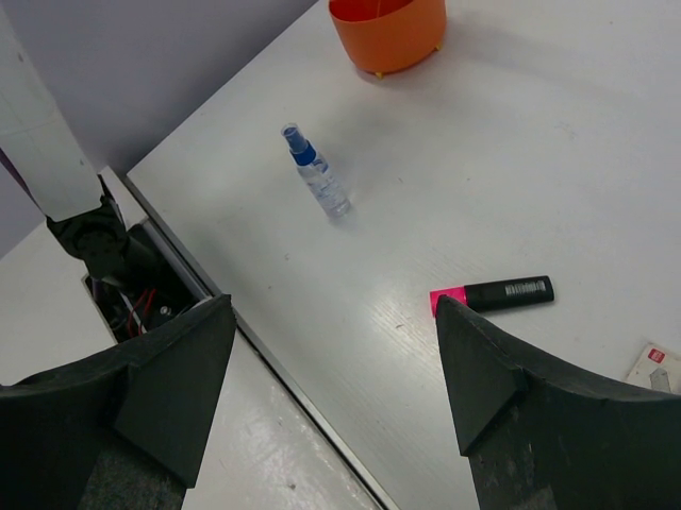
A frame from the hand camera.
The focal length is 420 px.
**Now determine: pixel column 51, row 394 or pixel column 31, row 298, which is farther from the camera?**
Pixel column 31, row 298

**What's the as-the-crow-flies distance from pixel column 73, row 75 to pixel column 625, row 31?**
75.2 cm

**Please compute the straight-line distance between pixel column 134, row 362 and pixel column 238, row 156.**
56.7 cm

**Which of these is closer to the viewer: pixel column 238, row 156 or pixel column 625, row 31?**
Pixel column 625, row 31

**In three-dimensional space, how far apart are pixel column 51, row 394 and pixel column 251, row 138?**
60.4 cm

**In this photo, does pixel column 251, row 138 lie less than 30 cm from the point the shot was taken from? True or false?**
False

**depth check: pixel column 73, row 75 beyond pixel column 134, row 362? True or false?**
True

